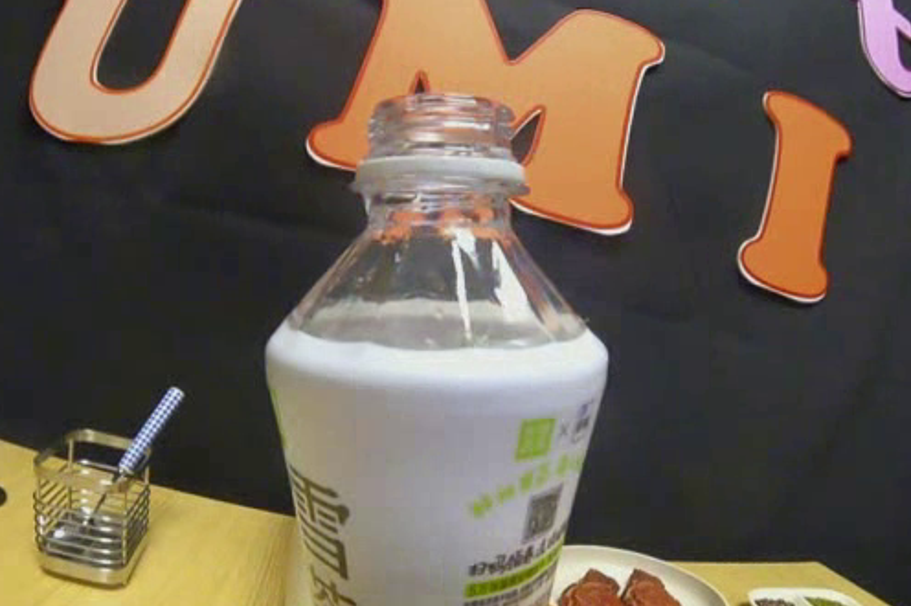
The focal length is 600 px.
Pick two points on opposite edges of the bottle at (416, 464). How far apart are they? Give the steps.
Real size ≈ 4.8 cm
Opposite edges: (279, 434), (572, 498)
Size in pixels = √((572 − 279)² + (498 − 434)²) = 300 px
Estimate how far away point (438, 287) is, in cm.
8.7
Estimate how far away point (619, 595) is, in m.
0.477
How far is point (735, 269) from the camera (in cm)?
64.3
